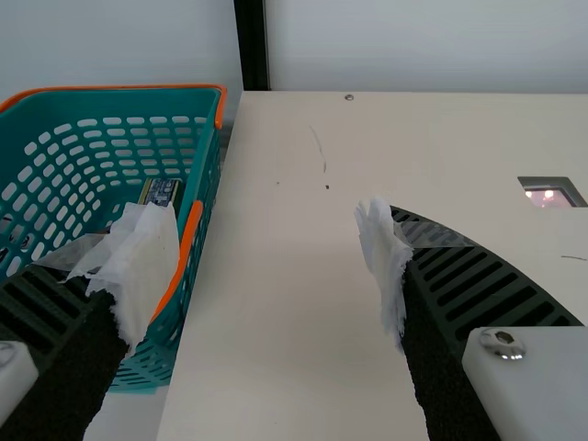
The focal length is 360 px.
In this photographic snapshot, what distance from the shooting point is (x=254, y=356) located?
29.4 centimetres

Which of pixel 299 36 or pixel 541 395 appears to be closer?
pixel 541 395

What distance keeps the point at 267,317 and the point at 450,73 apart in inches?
20.26

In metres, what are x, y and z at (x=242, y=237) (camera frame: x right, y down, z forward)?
(-0.055, 0.024, 0.377)

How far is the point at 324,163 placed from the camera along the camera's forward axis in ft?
1.491

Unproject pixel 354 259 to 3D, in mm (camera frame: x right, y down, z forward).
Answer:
(60, 45, 358)

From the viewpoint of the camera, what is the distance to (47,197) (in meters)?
0.475

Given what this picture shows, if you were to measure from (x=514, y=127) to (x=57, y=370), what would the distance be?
0.586 metres

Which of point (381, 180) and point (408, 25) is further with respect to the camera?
point (408, 25)

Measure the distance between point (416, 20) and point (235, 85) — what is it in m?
0.307

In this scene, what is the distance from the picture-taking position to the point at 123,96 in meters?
0.507

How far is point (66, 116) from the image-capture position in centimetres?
50.8

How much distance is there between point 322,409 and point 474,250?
222mm

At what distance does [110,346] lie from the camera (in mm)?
92

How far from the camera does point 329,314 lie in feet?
1.045

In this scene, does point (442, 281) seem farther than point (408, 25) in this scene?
No

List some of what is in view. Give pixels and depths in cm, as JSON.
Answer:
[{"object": "teal basket", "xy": [204, 148], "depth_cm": 37.4}]

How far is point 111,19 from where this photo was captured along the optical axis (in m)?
0.550
